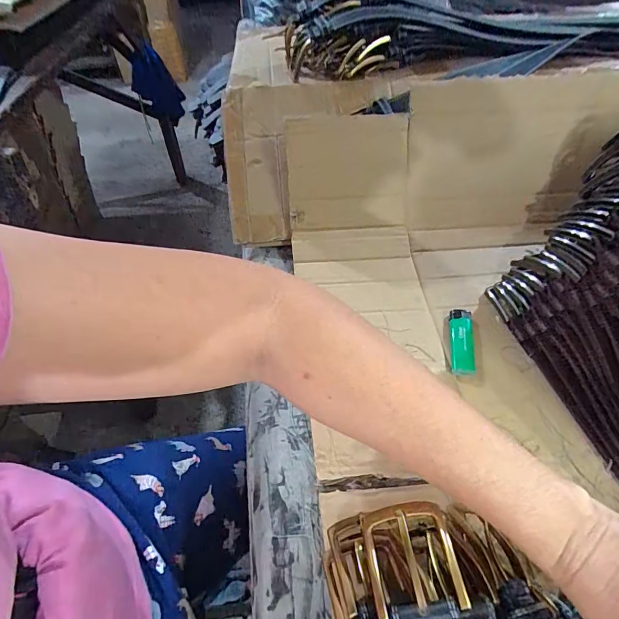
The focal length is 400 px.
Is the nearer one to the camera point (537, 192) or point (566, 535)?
point (566, 535)

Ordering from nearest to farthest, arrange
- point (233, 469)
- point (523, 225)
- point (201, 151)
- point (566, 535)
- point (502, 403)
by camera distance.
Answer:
1. point (566, 535)
2. point (502, 403)
3. point (233, 469)
4. point (523, 225)
5. point (201, 151)

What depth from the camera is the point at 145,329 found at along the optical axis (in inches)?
7.55

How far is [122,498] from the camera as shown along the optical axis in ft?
1.279

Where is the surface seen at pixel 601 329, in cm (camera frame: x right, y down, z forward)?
(25.8, 1.7, 34.9)

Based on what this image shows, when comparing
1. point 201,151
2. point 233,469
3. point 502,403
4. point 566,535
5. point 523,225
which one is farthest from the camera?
point 201,151

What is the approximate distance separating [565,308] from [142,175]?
2676mm

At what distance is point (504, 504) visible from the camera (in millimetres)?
212

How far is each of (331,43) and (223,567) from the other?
645 mm

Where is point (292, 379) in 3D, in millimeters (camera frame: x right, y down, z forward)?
(-10, 42, 237)

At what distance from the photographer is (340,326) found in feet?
0.761

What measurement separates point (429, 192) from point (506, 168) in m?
0.103

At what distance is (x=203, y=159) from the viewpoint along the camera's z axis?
221.5 cm

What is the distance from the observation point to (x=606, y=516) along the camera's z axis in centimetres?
21.4

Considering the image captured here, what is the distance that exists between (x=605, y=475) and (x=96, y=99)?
2717 mm

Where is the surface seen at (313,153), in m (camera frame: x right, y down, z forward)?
(0.005, -0.191, 0.483)

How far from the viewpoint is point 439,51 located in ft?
1.816

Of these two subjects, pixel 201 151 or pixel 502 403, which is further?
pixel 201 151

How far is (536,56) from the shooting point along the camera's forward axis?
53.5cm

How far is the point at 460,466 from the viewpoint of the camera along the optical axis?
8.53 inches

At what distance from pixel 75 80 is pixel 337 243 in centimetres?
248.2

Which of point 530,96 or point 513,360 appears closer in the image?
point 513,360

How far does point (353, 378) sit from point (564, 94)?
497 millimetres
